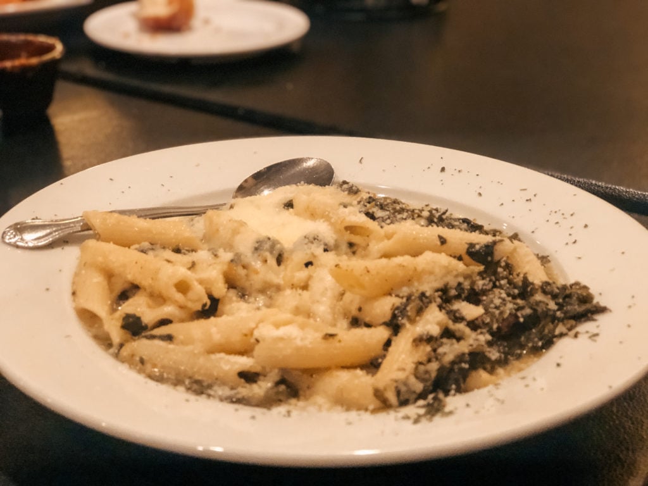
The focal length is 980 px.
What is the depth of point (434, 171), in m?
0.46
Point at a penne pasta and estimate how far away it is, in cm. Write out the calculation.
Pixel: (321, 299)
Edges: (72, 287), (600, 311)
Size in the image = sqrt((600 - 72)^2 + (311 - 287)^2) = 529 px
Real size: about 19.5 cm
Distance = focal length * real size / size in the image = 980 * 19.5 / 529 = 36.1 cm
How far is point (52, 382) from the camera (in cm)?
30.4
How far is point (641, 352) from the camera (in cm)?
31.2
